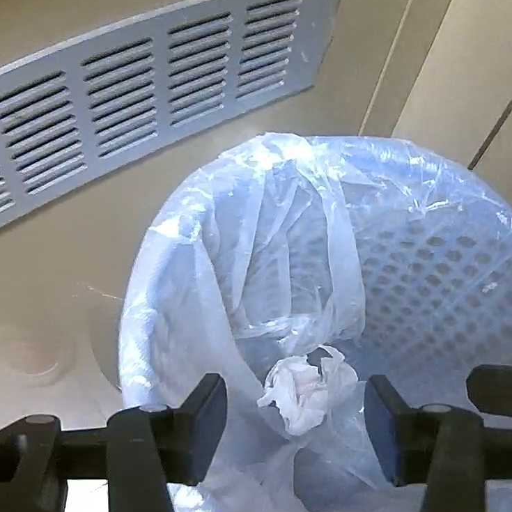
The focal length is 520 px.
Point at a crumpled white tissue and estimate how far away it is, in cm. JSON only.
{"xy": [304, 386], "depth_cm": 41.5}
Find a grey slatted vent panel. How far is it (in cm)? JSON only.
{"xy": [102, 111], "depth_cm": 20.2}
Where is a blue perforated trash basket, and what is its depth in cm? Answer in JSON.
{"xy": [458, 264], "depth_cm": 32.2}
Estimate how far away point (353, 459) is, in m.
0.402
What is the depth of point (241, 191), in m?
0.276
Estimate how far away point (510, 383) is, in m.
0.169
